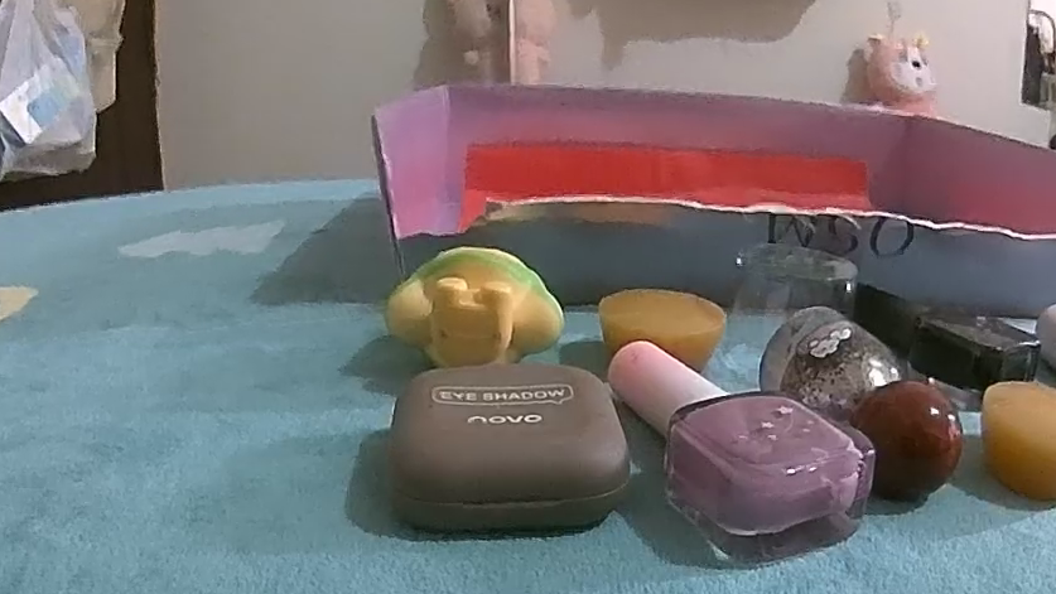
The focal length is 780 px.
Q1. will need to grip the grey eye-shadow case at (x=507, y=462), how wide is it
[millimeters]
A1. around 48 millimeters

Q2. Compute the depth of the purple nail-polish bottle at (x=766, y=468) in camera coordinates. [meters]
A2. around 0.141 meters

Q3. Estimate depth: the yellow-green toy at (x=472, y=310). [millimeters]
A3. around 198 millimeters

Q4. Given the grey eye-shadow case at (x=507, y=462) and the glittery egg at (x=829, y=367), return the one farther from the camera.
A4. the glittery egg

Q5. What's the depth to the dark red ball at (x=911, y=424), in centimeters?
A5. around 15.4 centimeters

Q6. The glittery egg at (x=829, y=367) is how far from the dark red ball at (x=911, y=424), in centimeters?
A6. around 2.7 centimeters

